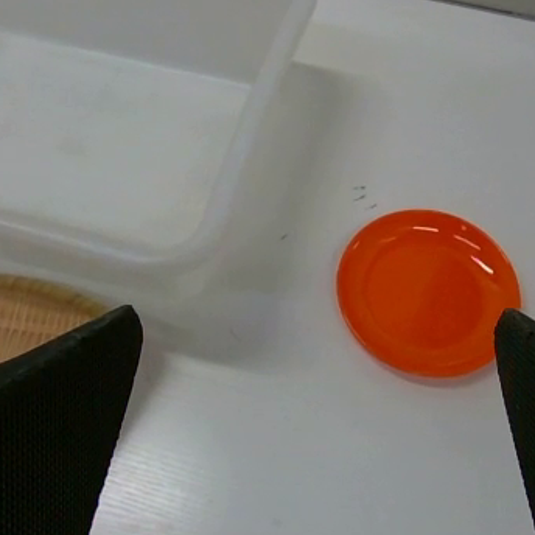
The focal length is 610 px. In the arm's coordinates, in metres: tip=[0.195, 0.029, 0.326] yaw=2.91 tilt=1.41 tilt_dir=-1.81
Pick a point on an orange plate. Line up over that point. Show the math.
Orange plate: pixel (428, 285)
Spot straight below the gripper: (306, 503)
Error right in the image ~ 0.096 m
Error up in the image ~ 0.171 m
Image right, in the arm's axes = (cos(yaw), sin(yaw)) = (cos(2.91), sin(2.91)) = (-0.973, 0.230)
Image up, in the arm's axes = (-sin(yaw), cos(yaw)) = (-0.230, -0.973)
Move = error right * image right + error up * image up = 0.096 * (-0.973, 0.230) + 0.171 * (-0.230, -0.973) = (-0.133, -0.144) m
Target = tip + move = (0.195, 0.029) + (-0.133, -0.144) = (0.062, -0.115) m
Length of the move = sqrt((-0.133)**2 + (-0.144)**2) = 0.196 m
Lined up before the move (within 0.02 m)? 0.196 >= 0.02, so no
